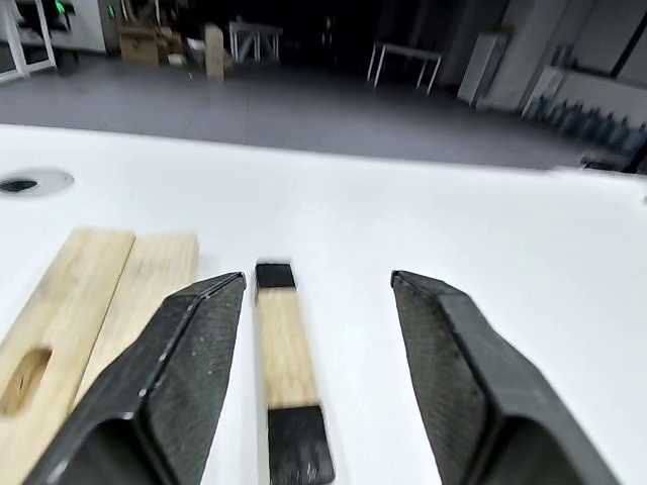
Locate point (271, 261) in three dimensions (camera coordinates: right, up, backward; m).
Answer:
(-0.038, 0.000, -0.235)

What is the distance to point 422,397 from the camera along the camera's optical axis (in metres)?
0.076

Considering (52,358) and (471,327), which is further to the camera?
(52,358)

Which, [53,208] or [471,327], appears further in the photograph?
[53,208]

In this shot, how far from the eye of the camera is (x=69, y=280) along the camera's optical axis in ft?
0.532

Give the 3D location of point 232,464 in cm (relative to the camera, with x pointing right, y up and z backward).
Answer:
(-3.8, -8.6, -13.1)

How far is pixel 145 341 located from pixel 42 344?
114mm

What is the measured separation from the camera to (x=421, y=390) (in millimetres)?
76

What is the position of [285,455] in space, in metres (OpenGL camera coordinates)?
(-0.015, -0.081, -0.129)

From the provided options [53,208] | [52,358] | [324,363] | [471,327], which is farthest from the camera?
[53,208]

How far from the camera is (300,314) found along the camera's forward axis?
18.8 centimetres

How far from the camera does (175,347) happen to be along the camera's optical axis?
0.060m

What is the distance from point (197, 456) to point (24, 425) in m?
0.095

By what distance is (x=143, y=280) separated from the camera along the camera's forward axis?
0.171m

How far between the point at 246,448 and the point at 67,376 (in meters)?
0.080

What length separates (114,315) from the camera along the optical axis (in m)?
0.151

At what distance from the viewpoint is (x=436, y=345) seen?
0.224ft

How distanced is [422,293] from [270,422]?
0.328 feet

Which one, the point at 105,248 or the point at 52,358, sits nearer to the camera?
the point at 52,358

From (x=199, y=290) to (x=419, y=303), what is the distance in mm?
56

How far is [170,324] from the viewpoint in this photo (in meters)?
0.065

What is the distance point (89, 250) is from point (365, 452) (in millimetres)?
187

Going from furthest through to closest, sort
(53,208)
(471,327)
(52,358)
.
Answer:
(53,208) → (52,358) → (471,327)
